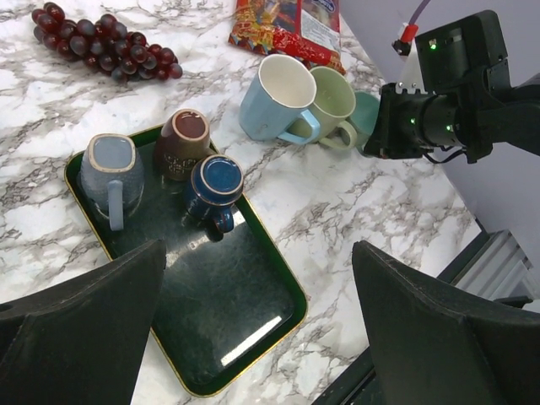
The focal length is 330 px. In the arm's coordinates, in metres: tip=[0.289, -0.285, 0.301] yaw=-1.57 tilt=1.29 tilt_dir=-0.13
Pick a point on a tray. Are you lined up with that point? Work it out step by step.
Tray: at (233, 299)
Where the gripper would land if it went straight down: (172, 306)
Offset right in the image ≈ 0.075 m
Offset up in the image ≈ 0.012 m
Image right, in the arm's axes = (cos(yaw), sin(yaw)) = (cos(-1.57), sin(-1.57)) = (0.001, -1.000)
Image up, in the arm's axes = (-sin(yaw), cos(yaw)) = (1.000, 0.001)
Move = offset right * image right + offset up * image up = 0.075 * (0.001, -1.000) + 0.012 * (1.000, 0.001) = (0.012, -0.075) m
New position = tip + move = (0.289, -0.285) + (0.012, -0.075) = (0.301, -0.360) m
Distance to move = sqrt(0.012^2 + (-0.075)^2) = 0.076 m
Lined up (within 0.02 m)? 0.076 >= 0.02, so no
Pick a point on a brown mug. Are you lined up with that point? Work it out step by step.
Brown mug: at (182, 143)
Where the gripper would land if it went straight down: (172, 306)
Offset right in the image ≈ -0.018 m (measured in the arm's xy plane; from this camera angle, the point appears right of the landing spot)
Offset up in the image ≈ 0.166 m
Image right, in the arm's axes = (cos(yaw), sin(yaw)) = (cos(-1.57), sin(-1.57)) = (0.001, -1.000)
Image up, in the arm's axes = (-sin(yaw), cos(yaw)) = (1.000, 0.001)
Move = offset right * image right + offset up * image up = -0.018 * (0.001, -1.000) + 0.166 * (1.000, 0.001) = (0.166, 0.018) m
New position = tip + move = (0.289, -0.285) + (0.166, 0.018) = (0.455, -0.267) m
Distance to move = sqrt(0.166^2 + 0.018^2) = 0.167 m
Lined up (within 0.02 m)? 0.167 >= 0.02, so no
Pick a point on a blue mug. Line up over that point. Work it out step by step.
Blue mug: at (214, 187)
Where the gripper would land if it went straight down: (172, 306)
Offset right in the image ≈ 0.022 m
Offset up in the image ≈ 0.120 m
Image right, in the arm's axes = (cos(yaw), sin(yaw)) = (cos(-1.57), sin(-1.57)) = (0.001, -1.000)
Image up, in the arm's axes = (-sin(yaw), cos(yaw)) = (1.000, 0.001)
Move = offset right * image right + offset up * image up = 0.022 * (0.001, -1.000) + 0.120 * (1.000, 0.001) = (0.120, -0.022) m
New position = tip + move = (0.289, -0.285) + (0.120, -0.022) = (0.409, -0.307) m
Distance to move = sqrt(0.120^2 + (-0.022)^2) = 0.122 m
Lined up to begin with (within 0.02 m)? 0.122 >= 0.02, so no
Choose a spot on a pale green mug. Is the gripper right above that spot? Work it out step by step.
Pale green mug: at (334, 103)
Where the gripper would land if it went straight down: (172, 306)
Offset right in the image ≈ 0.208 m
Offset up in the image ≈ 0.311 m
Image right, in the arm's axes = (cos(yaw), sin(yaw)) = (cos(-1.57), sin(-1.57)) = (0.001, -1.000)
Image up, in the arm's axes = (-sin(yaw), cos(yaw)) = (1.000, 0.001)
Move = offset right * image right + offset up * image up = 0.208 * (0.001, -1.000) + 0.311 * (1.000, 0.001) = (0.311, -0.208) m
New position = tip + move = (0.289, -0.285) + (0.311, -0.208) = (0.600, -0.493) m
Distance to move = sqrt(0.311^2 + (-0.208)^2) = 0.374 m
Lined up (within 0.02 m)? 0.374 >= 0.02, so no
